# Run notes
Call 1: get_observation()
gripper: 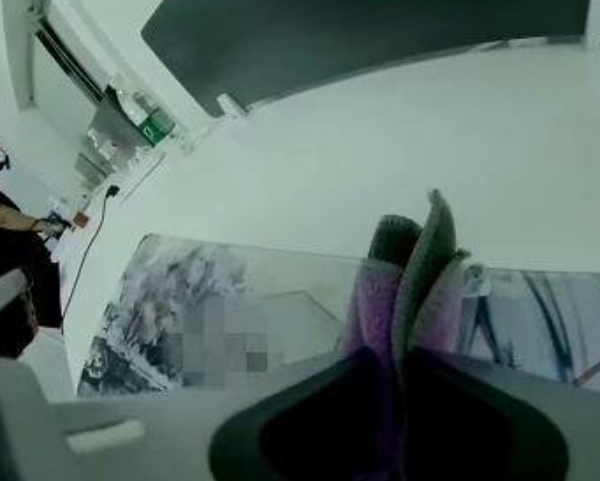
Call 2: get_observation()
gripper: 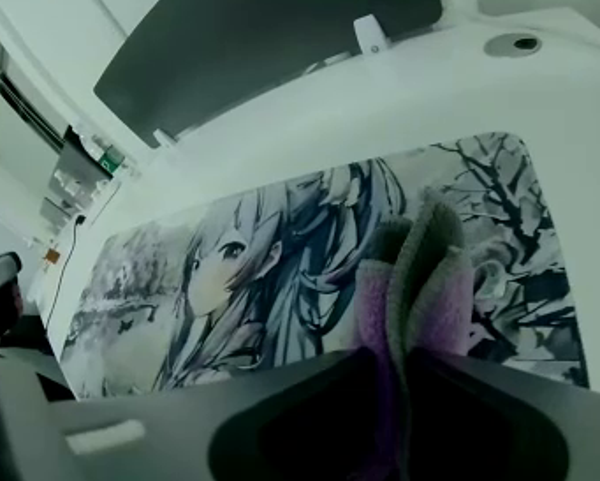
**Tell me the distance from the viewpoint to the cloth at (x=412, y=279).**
around 0.098 m

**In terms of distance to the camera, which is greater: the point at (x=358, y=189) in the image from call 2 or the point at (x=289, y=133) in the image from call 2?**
the point at (x=289, y=133) in the image from call 2

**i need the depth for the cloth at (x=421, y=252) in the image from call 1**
around 0.099 m

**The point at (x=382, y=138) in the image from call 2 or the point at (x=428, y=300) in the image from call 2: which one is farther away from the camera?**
the point at (x=382, y=138) in the image from call 2

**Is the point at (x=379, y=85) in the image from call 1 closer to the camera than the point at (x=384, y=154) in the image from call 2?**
no

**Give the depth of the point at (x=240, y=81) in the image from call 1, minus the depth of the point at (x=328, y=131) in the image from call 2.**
0.166 m

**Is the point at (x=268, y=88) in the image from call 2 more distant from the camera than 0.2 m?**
yes

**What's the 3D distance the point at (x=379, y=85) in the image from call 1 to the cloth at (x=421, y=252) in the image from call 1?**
around 0.279 m

